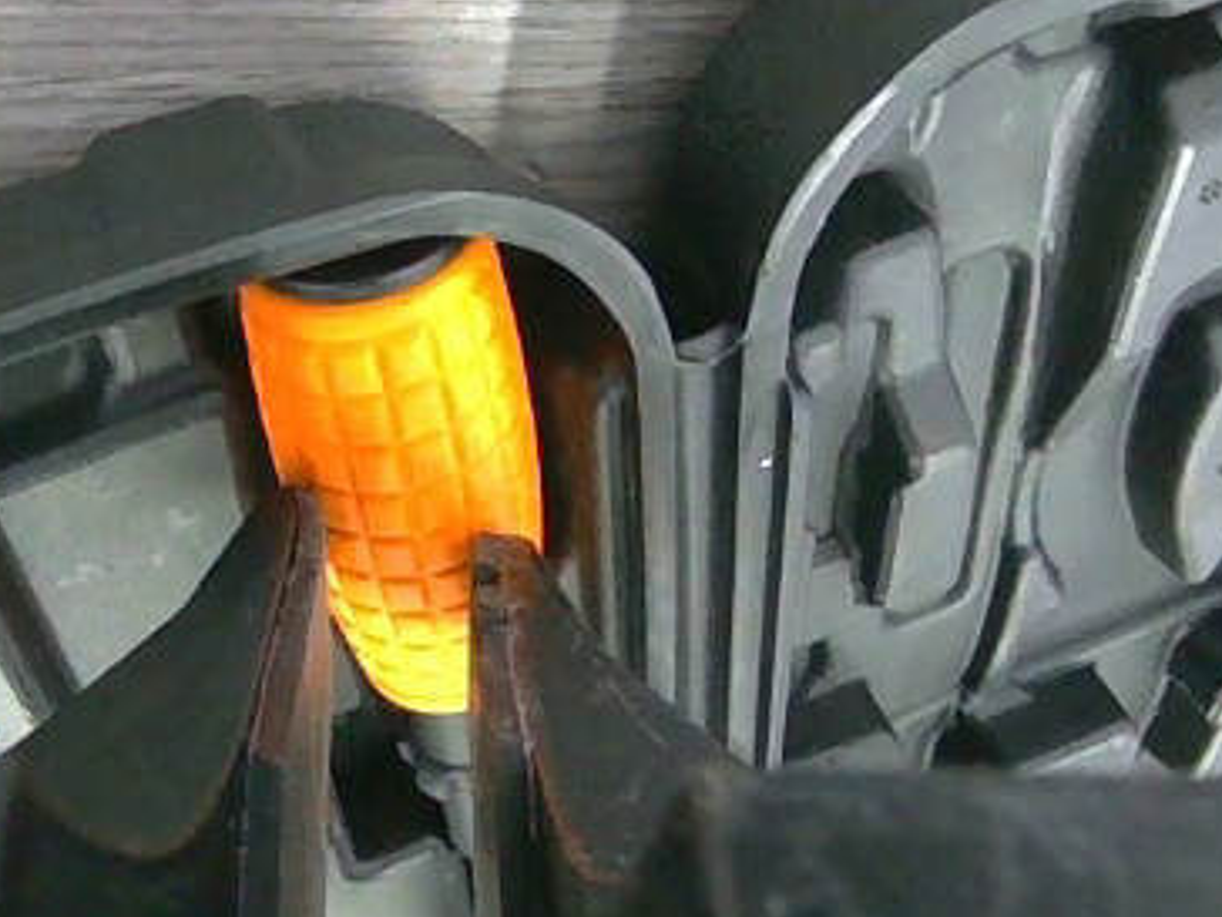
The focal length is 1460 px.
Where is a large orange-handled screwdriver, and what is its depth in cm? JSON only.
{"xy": [381, 334], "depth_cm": 12.8}
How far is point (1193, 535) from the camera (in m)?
0.232
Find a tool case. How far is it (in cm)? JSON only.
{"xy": [1193, 139], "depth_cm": 17.0}
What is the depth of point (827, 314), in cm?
16.1
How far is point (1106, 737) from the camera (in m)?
0.260
